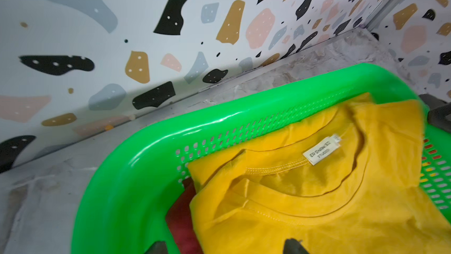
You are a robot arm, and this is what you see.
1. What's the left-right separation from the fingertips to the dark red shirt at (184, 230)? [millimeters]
Left: 35 mm.
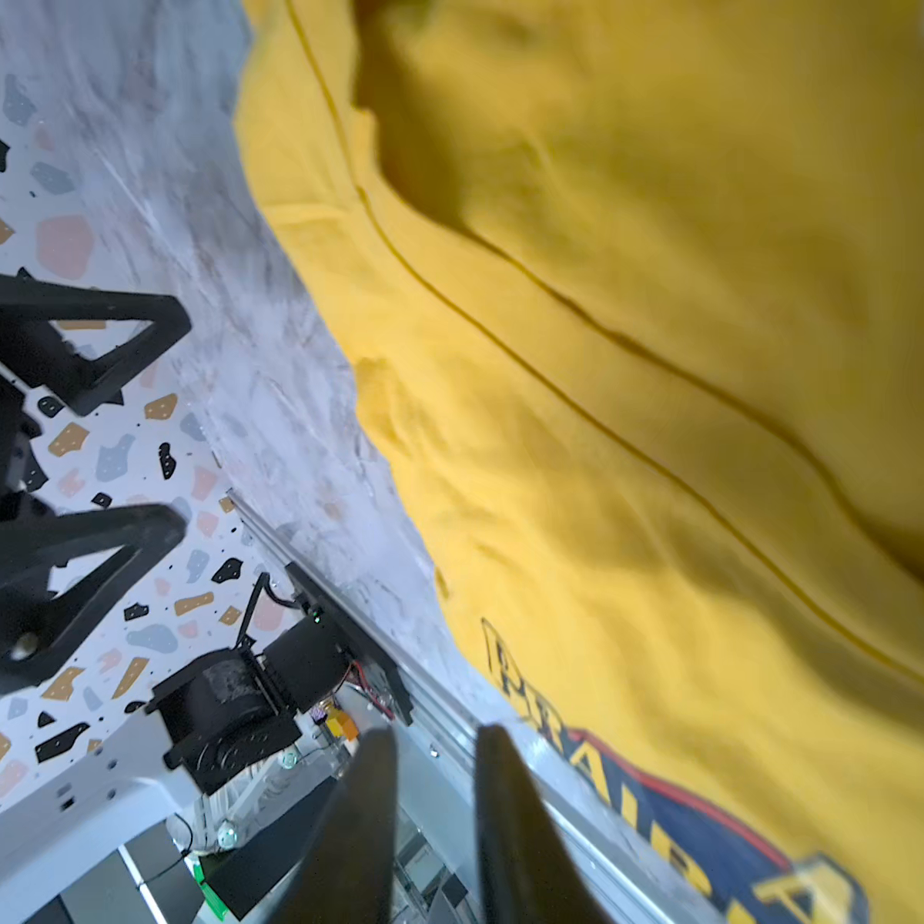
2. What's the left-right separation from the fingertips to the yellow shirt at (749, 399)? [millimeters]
Right: 42 mm.
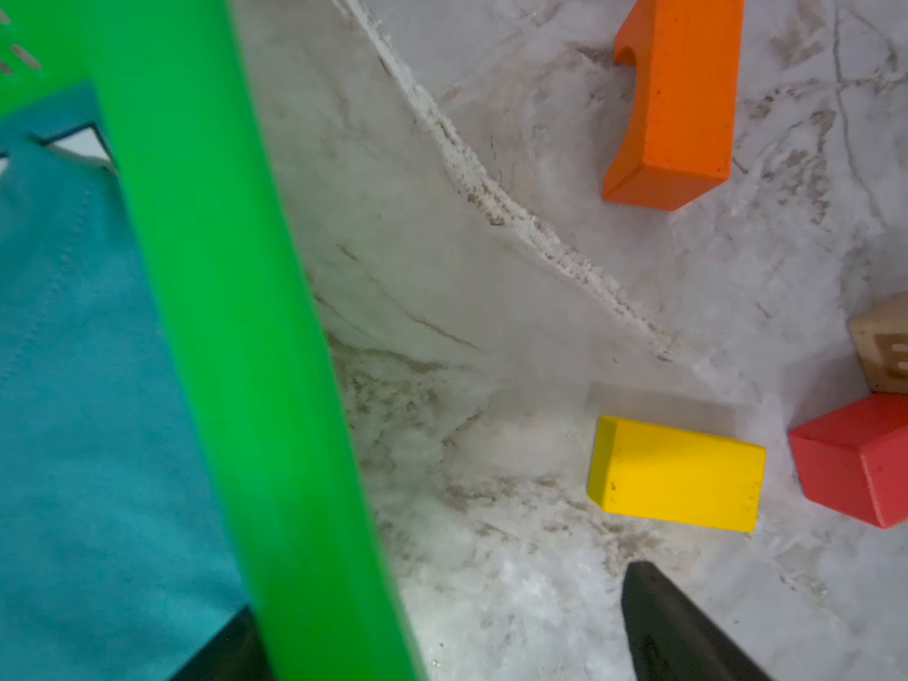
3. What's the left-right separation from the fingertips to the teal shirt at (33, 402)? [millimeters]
Left: 127 mm.
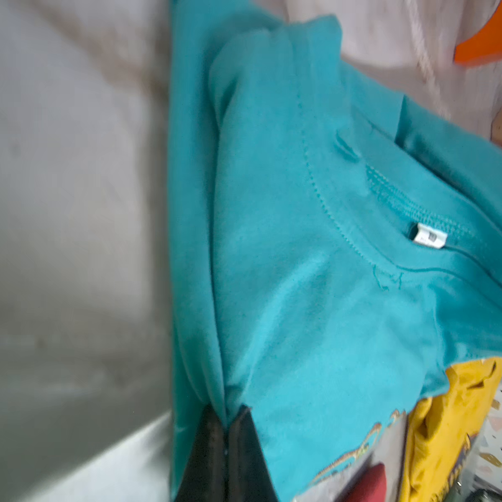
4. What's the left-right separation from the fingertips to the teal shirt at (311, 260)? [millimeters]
Right: 27 mm.
